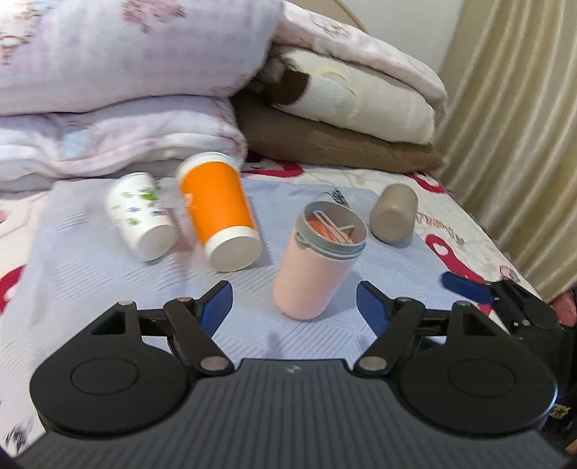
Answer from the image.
1. Direction in the image for moving the orange cup located at 207,178 to the pink cup located at 317,262? Answer up or down.
down
2. Destination is the beige cap-like cup located at 393,214. Moving the pink cup located at 317,262 there: closer to the camera or farther from the camera?
farther
3. Relative to the orange cup located at 207,178, tell me if the pink cup located at 317,262 is right or left in the image.
right
4. Relative to where the small white leaf-print cup located at 137,212 is, is the beige cap-like cup located at 393,214 closer to the lens or farther from it?
farther
5. in the image, relative to the beige cap-like cup located at 393,214, is the orange cup located at 207,178 left or right?
left
